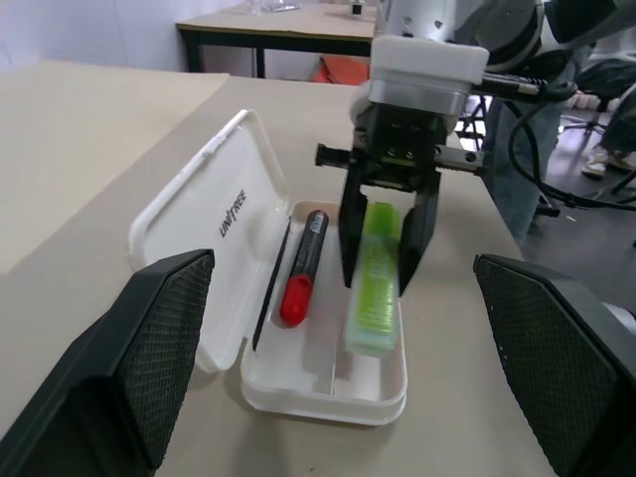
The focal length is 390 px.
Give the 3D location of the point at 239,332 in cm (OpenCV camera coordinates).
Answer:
(-4.6, 5.5, 23.0)

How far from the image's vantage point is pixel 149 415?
0.065m

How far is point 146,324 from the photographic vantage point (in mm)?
65

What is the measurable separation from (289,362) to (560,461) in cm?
17.8

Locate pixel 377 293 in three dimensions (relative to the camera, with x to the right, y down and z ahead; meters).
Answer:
(0.031, 0.028, 0.202)

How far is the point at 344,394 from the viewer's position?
0.217m

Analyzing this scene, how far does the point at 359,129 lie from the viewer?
0.697 feet

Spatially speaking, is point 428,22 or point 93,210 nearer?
point 428,22

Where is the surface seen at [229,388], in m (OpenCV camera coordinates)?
(-0.050, 0.084, 0.220)

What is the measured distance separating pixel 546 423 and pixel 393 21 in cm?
21.7

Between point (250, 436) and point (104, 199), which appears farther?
point (104, 199)

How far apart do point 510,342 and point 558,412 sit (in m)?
0.019

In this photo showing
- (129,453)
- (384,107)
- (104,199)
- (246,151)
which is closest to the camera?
(129,453)

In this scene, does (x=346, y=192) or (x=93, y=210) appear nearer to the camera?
(x=346, y=192)

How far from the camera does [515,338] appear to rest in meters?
0.082

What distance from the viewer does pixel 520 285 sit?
8.1 centimetres

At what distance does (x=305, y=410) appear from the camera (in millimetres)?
196

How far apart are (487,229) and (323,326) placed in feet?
0.703

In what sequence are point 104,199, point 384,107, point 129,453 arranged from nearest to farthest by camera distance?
point 129,453 → point 384,107 → point 104,199

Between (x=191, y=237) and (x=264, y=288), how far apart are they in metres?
0.089

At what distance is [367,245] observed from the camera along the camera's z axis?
0.229 meters

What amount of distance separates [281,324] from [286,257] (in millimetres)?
66

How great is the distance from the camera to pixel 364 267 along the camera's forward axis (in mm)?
217
